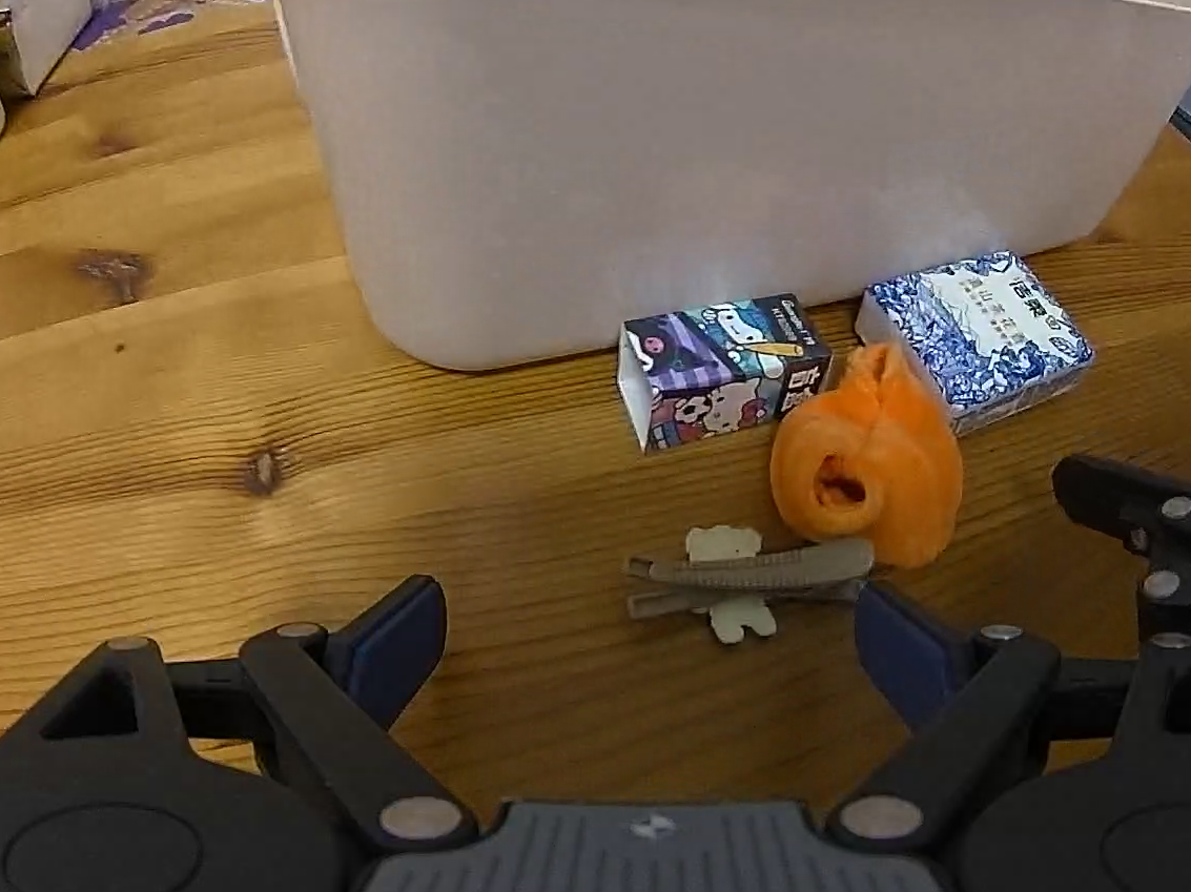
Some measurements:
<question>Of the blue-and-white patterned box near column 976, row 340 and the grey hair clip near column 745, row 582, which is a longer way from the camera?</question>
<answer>the blue-and-white patterned box</answer>
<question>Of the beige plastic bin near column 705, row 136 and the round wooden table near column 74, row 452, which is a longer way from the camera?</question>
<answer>the round wooden table</answer>
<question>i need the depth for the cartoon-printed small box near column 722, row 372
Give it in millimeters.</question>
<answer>190 millimeters</answer>
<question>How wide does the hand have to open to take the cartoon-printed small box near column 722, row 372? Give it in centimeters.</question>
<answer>3.3 centimeters</answer>
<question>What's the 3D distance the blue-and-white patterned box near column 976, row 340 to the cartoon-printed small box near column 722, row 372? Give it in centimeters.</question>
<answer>7.7 centimeters</answer>
